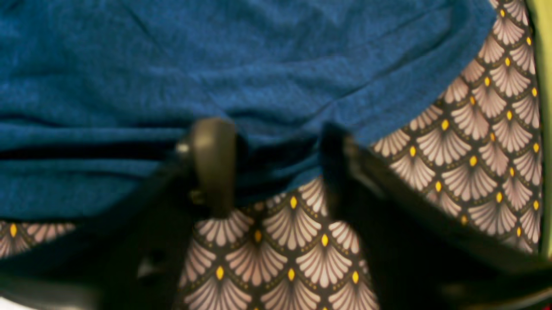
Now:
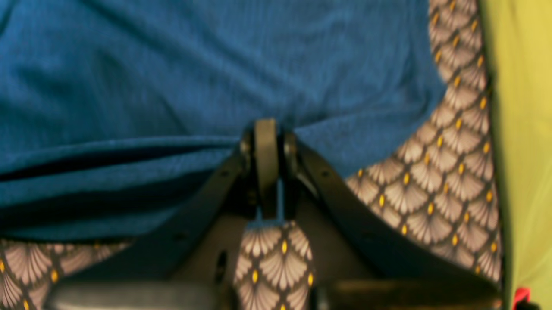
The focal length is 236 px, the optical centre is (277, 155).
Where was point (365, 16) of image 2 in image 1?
out of view
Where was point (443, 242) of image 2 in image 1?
[485, 199]
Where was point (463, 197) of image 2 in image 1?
[510, 148]
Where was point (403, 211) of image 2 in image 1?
[438, 162]
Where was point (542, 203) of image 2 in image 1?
out of view
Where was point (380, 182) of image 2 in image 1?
[412, 131]
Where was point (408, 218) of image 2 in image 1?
[443, 172]
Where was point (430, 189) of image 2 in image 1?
[475, 137]
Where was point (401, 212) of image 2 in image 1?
[437, 164]
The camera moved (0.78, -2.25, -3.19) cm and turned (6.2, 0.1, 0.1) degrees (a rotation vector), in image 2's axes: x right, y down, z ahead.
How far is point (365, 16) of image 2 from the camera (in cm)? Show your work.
In image 1: out of view, so can't triangulate
Estimated depth: about 20.7 cm
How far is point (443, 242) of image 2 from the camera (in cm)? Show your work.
In image 1: (485, 199)
Lens distortion: small
Corrected for the turn = (485, 199) rotated by (-6.2, -0.1, -0.1) degrees = (490, 226)
Parallax in x = 490 - 443 = 47 px
Pixels from centre = 490 - 277 = 213 px
Depth = (focal length * move right - pixels from centre * move ahead) / parallax = (236 * 0.78 - 213 * (-3.19)) / 47 = (184.08 - (-679.47)) / 47 = 863.55 / 47 = 18.4 cm
